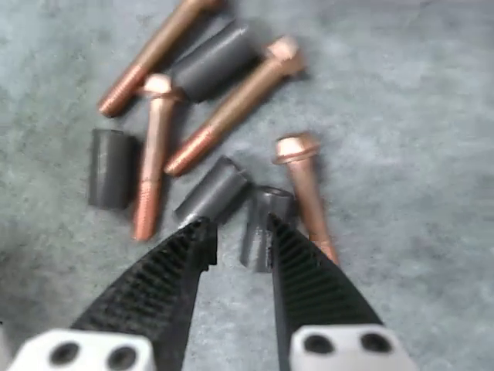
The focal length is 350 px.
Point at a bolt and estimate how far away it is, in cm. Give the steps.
Location: (283, 62)
Endpoints: (168, 161), (298, 46)
Apparent size = sqrt((298 - 168)^2 + (161 - 46)^2) = 174 px
Real size ≈ 6.9 cm
Depth = focal length * real size / apparent size = 350 * 6.9 / 174 = 13.9 cm
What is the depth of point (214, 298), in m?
0.16
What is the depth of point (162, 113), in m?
0.14
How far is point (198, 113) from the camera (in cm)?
14.8
